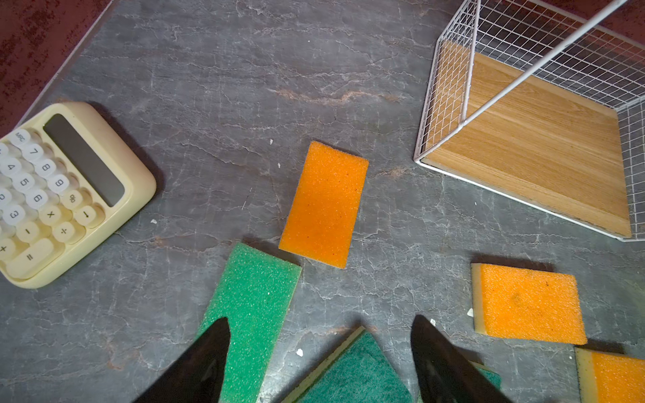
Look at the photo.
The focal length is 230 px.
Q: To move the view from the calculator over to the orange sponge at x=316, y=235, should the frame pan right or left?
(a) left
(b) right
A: (b) right
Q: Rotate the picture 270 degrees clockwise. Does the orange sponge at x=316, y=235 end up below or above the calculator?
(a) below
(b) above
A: (b) above
